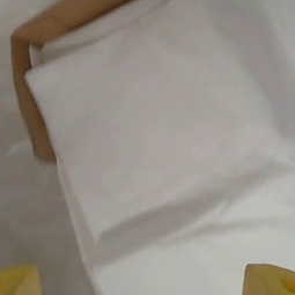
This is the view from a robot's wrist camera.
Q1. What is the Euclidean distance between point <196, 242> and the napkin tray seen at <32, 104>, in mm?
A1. ~97 millimeters

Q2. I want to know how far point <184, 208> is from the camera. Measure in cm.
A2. Around 18.7 centimeters.

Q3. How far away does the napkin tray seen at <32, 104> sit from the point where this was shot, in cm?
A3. I'd estimate 21.1 centimeters.

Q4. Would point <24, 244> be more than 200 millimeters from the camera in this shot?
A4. yep

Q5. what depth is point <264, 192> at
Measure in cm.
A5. Somewhere near 18.0 centimeters.

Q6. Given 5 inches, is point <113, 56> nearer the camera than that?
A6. nope

